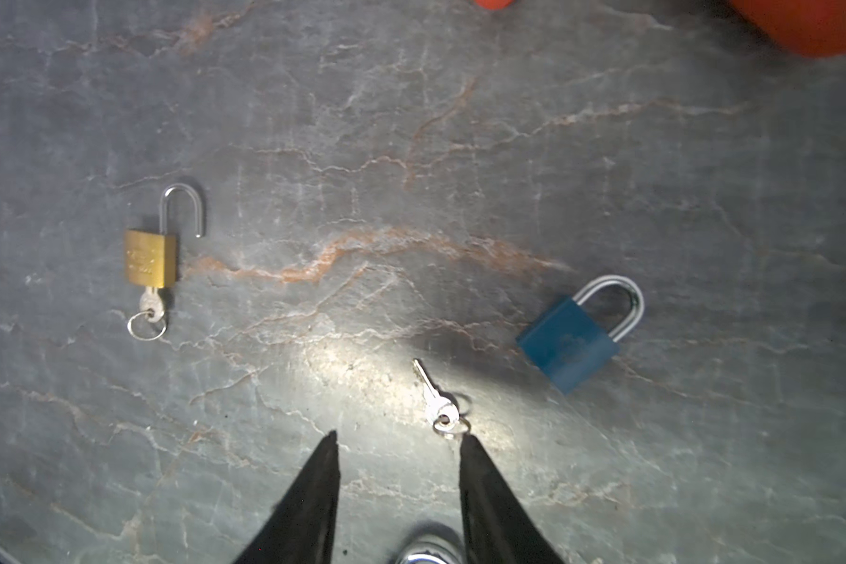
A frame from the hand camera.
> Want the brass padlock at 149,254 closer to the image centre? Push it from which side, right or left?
left
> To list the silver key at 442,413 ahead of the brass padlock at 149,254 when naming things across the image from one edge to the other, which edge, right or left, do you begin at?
right
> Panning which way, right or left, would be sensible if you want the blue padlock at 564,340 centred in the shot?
right
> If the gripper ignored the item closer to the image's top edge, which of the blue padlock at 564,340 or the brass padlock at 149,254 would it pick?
the blue padlock
